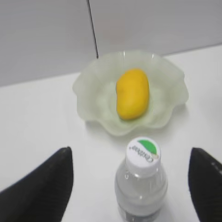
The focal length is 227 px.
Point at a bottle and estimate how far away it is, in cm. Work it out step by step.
Position in the image: (141, 185)
Edge pixels: (114, 179), (167, 179)
Size in pixels = 167 − 114 = 53 px
True size ≈ 5.4 cm
Distance = focal length × true size / size in pixels = 227 × 5.4 / 53 = 23.1 cm
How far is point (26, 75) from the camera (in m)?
0.502
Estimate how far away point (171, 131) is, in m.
0.411
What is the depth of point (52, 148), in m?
0.397
